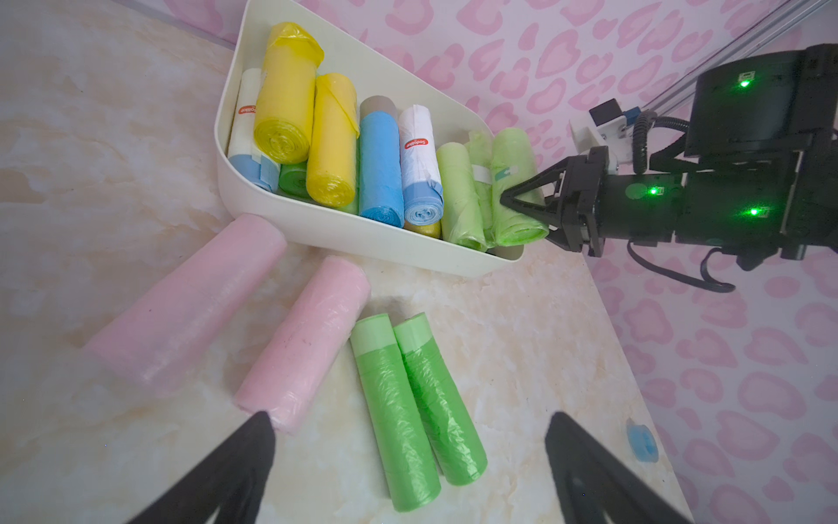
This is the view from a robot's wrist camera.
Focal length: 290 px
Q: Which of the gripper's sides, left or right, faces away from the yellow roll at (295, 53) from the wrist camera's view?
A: Right
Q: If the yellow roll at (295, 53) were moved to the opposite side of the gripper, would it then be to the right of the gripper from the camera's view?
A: Yes
